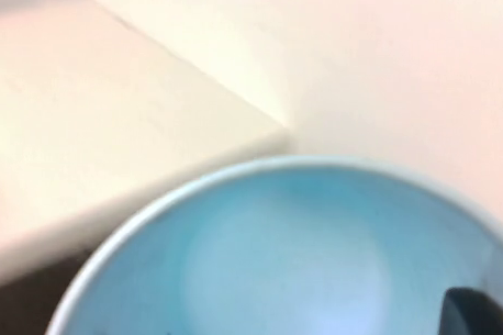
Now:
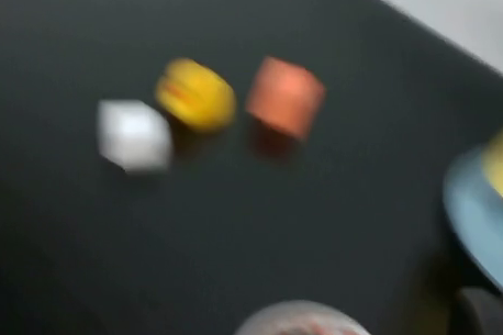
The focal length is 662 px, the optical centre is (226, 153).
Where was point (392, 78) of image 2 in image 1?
out of view
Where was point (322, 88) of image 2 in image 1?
out of view
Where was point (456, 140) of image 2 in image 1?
out of view
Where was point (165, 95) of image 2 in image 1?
out of view
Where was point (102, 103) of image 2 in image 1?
out of view
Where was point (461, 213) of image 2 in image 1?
out of view
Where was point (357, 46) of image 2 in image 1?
out of view
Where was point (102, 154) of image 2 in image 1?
out of view
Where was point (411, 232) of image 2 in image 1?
out of view
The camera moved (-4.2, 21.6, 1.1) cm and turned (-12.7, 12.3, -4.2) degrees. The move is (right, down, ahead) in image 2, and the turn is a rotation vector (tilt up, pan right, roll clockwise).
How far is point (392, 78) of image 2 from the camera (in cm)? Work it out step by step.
In image 1: out of view, so can't triangulate
Estimated depth ≈ 57.8 cm
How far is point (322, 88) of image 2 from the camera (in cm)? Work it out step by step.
In image 1: out of view, so can't triangulate
Estimated depth ≈ 55.0 cm
